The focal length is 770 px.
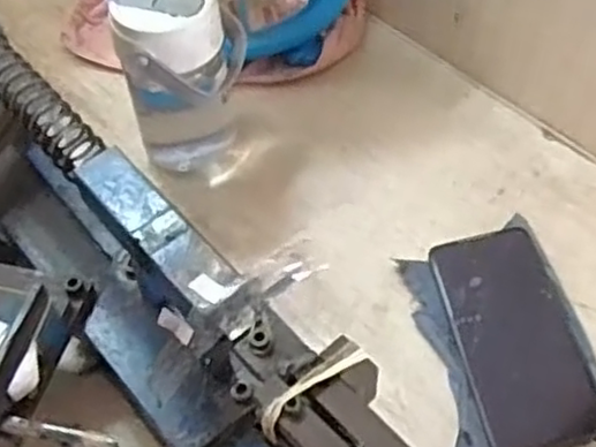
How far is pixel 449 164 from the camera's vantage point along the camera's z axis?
653 millimetres

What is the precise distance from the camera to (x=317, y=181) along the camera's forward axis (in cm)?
65.4

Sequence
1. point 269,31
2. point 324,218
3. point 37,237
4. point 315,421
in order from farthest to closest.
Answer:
1. point 269,31
2. point 324,218
3. point 37,237
4. point 315,421

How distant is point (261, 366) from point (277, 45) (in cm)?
40.9

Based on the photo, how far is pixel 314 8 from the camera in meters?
0.70

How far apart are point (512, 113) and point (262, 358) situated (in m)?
0.41

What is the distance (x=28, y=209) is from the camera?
1.906 ft

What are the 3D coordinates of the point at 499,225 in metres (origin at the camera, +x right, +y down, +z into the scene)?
(0.160, 0.000, 0.609)

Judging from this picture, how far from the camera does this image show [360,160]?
0.67 meters

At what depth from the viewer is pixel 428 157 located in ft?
2.17

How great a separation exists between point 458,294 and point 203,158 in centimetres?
24.9

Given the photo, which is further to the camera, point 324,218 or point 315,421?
point 324,218

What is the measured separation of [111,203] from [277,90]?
1.053ft

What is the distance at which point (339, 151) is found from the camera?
0.68 meters

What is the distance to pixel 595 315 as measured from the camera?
1.841ft

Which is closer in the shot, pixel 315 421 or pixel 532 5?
pixel 315 421

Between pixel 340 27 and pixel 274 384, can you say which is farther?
pixel 340 27

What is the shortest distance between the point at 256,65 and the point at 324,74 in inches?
2.67

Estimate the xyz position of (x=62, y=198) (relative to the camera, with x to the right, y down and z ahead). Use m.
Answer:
(-0.171, -0.019, 0.567)

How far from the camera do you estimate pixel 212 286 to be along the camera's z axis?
398 millimetres

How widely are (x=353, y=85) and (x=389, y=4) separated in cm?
10.1

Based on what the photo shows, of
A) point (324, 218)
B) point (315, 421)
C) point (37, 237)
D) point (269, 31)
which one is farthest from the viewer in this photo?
point (269, 31)

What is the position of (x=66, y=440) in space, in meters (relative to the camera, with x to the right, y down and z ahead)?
(-0.129, 0.120, 0.451)
